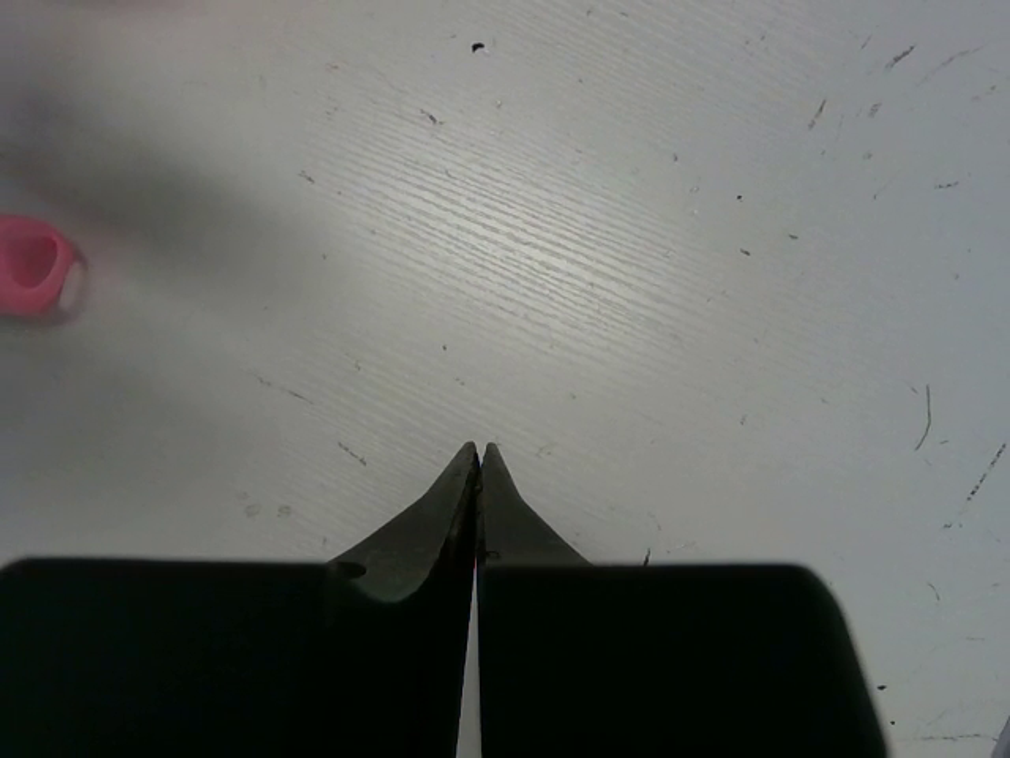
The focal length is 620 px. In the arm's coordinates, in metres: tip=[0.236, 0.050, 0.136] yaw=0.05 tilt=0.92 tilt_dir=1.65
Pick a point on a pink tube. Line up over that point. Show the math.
Pink tube: pixel (37, 253)
Where the gripper would land: (500, 434)
Error right in the image ≈ -0.195 m
Error up in the image ≈ 0.076 m
Image right, in the arm's axes = (cos(yaw), sin(yaw)) = (cos(0.05), sin(0.05)) = (0.999, 0.050)
Image up, in the arm's axes = (-sin(yaw), cos(yaw)) = (-0.050, 0.999)
Move = error right × image right + error up × image up = -0.195 × (0.999, 0.050) + 0.076 × (-0.050, 0.999) = (-0.199, 0.066) m
Target = tip + move = (0.236, 0.050) + (-0.199, 0.066) = (0.037, 0.116) m
Distance to move = √((-0.199)² + 0.066²) = 0.210 m
Lined up before moving (within 0.02 m)? 0.210 ≥ 0.02, so no
